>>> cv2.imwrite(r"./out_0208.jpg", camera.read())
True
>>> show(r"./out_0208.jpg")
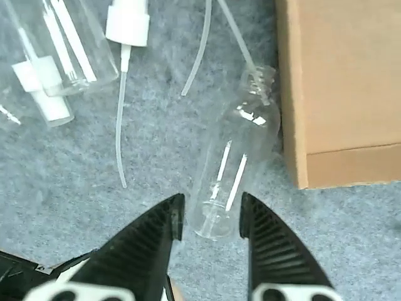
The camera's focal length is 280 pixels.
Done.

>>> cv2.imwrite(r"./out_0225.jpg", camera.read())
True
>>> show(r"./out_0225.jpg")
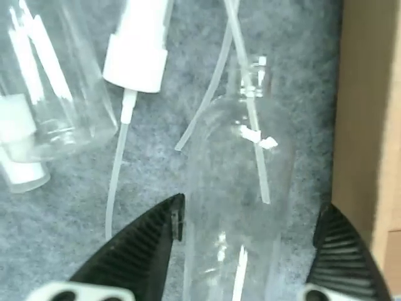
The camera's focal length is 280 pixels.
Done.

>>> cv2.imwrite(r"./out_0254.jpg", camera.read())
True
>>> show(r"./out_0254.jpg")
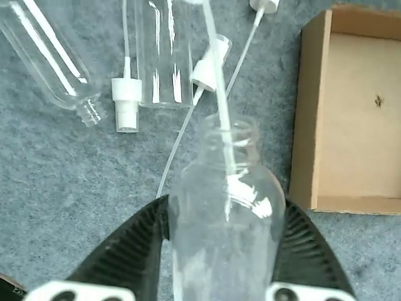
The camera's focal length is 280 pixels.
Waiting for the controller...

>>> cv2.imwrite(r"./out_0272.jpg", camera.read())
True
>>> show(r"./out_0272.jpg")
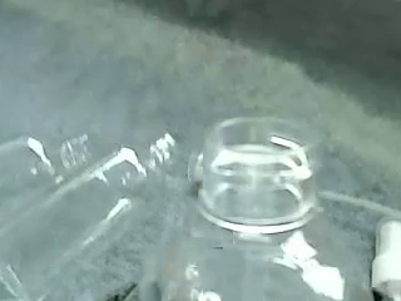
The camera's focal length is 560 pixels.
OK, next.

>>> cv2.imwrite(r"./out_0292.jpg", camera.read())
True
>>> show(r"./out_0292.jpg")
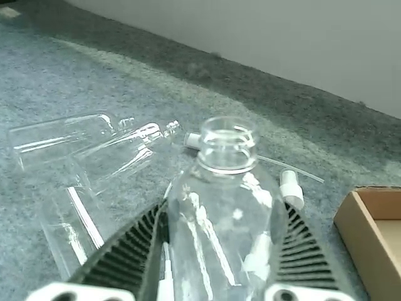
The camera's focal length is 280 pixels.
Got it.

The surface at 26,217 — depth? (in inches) 9.1
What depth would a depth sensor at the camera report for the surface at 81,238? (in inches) 8.8
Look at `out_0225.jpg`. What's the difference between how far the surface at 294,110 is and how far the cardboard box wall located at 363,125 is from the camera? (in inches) 1.1
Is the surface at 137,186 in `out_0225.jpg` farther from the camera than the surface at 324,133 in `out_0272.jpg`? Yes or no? no
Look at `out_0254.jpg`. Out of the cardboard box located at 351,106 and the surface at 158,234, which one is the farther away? cardboard box located at 351,106
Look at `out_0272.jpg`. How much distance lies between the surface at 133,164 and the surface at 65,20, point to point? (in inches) 6.3
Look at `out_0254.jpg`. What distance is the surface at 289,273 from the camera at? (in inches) 3.3
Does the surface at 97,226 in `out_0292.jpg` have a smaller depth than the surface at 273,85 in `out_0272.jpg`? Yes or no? yes
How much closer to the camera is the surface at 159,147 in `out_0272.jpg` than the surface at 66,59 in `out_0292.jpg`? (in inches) 3.5
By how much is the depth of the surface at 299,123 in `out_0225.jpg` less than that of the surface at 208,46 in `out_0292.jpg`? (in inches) 14.9
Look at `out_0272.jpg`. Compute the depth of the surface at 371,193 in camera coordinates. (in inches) 12.9
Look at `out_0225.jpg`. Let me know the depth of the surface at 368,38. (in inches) 3.8
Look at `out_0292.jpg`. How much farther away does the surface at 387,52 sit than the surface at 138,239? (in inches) 11.1
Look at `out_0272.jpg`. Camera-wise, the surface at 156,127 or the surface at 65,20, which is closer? surface at 156,127
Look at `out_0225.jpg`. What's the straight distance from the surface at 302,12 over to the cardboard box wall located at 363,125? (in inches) 2.1
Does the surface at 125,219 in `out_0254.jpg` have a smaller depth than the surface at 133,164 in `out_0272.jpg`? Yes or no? yes
